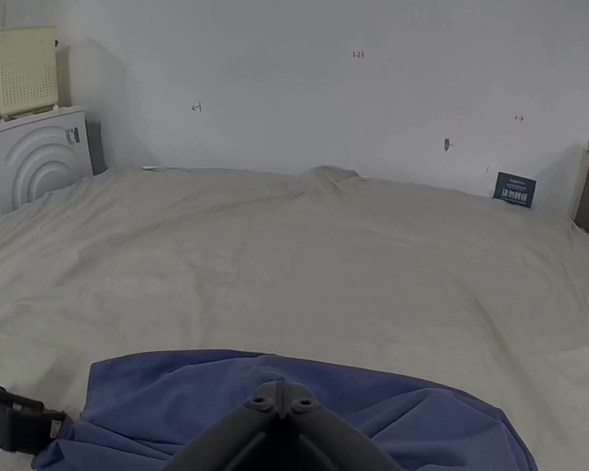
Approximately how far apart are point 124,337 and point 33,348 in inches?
5.50

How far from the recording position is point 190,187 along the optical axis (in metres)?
0.85

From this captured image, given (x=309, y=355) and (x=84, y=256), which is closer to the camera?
(x=309, y=355)

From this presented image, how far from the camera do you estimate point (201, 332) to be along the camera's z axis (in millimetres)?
332

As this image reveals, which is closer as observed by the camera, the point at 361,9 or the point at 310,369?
the point at 310,369

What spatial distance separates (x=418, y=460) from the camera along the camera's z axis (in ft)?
0.55

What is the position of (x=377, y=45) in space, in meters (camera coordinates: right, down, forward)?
(0.289, -0.660, 0.863)

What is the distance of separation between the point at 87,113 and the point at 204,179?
1017 mm

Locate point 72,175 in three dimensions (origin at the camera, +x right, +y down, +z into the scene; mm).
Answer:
(-1030, -300, 1104)

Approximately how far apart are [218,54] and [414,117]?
0.77m

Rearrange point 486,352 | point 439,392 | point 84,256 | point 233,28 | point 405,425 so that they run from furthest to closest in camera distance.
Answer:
1. point 233,28
2. point 84,256
3. point 486,352
4. point 439,392
5. point 405,425

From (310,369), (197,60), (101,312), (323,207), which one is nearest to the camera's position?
(310,369)

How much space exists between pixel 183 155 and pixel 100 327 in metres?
1.05

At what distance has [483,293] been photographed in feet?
1.35

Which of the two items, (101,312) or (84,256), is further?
(84,256)

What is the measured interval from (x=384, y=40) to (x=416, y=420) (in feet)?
3.52

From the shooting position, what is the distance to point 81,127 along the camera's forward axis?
1.11 meters

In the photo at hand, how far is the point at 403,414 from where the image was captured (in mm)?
203

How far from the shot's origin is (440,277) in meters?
0.45

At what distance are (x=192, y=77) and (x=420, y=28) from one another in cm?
89.1

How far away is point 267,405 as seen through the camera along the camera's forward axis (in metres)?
0.09

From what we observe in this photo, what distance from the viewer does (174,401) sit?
226mm

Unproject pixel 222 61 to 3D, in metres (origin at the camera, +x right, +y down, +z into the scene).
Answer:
(-0.272, -0.689, 1.011)
